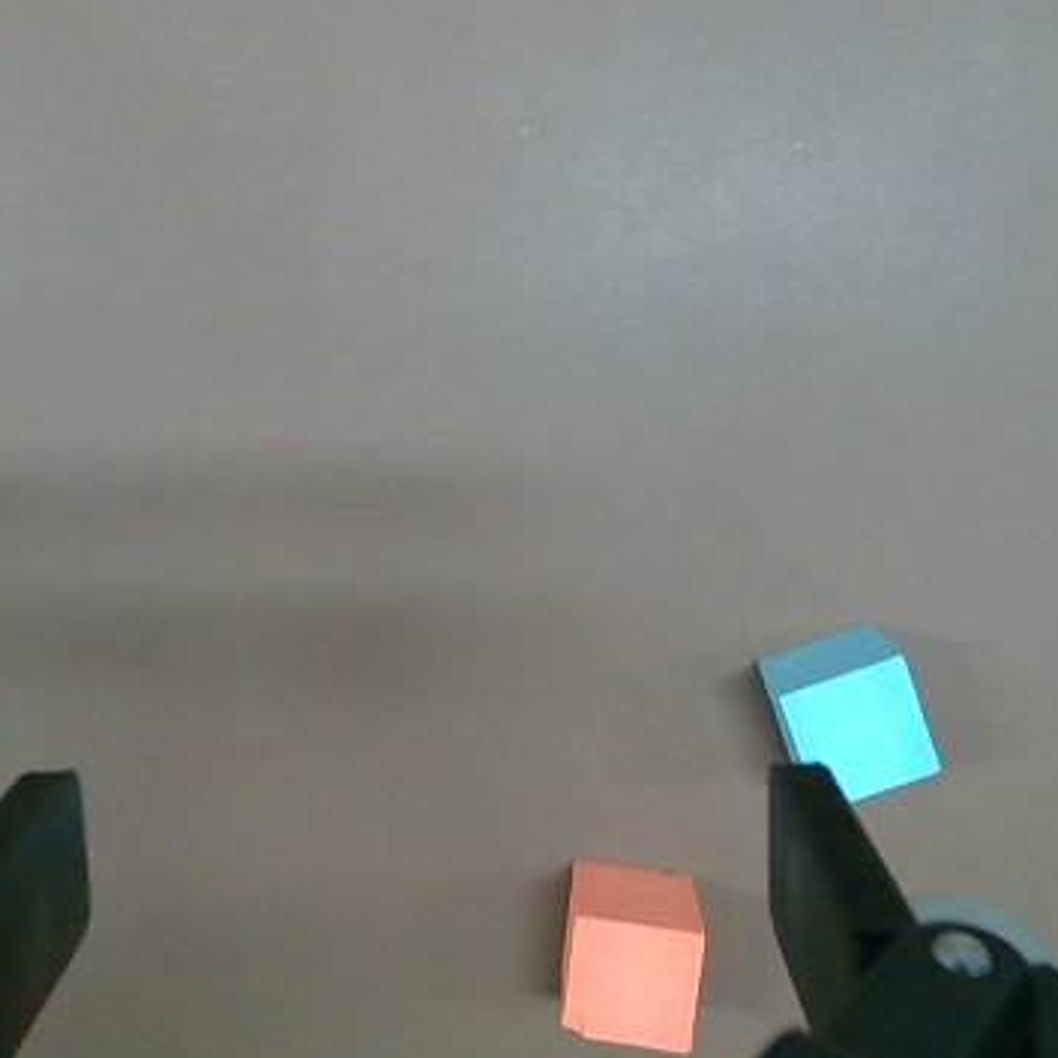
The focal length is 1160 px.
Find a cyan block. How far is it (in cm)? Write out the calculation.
Position in the image: (843, 690)
Edge pixels: (824, 640), (877, 793)
Span in pixels = √((877 - 824)² + (793 - 640)²) = 162 px
Actual span ≈ 7.4 cm
Depth = focal length · actual span / span in pixels = 1160 · 7.4 / 162 = 53.0 cm
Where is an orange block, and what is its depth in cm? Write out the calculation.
Position in the image: (636, 936)
Edge pixels: (563, 948), (703, 966)
Span in pixels = √((703 - 563)² + (966 - 948)²) = 141 px
Actual span ≈ 6.6 cm
Depth = focal length · actual span / span in pixels = 1160 · 6.6 / 141 = 54.3 cm
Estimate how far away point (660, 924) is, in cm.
55.1
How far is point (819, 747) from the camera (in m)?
0.54
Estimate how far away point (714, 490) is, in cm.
58.9
